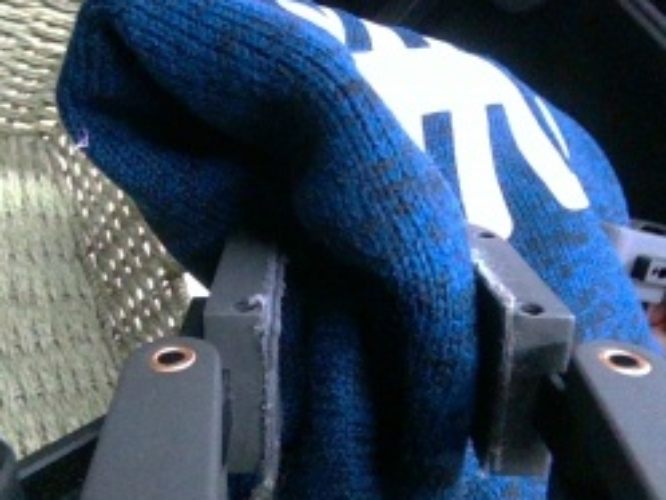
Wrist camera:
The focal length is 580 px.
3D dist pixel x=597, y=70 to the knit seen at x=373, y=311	1516 mm
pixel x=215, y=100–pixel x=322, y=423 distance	50 mm
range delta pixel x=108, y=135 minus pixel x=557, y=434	21 mm
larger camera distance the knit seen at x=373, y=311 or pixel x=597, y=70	pixel x=597, y=70
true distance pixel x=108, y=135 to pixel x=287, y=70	35 mm
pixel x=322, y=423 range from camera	84 mm
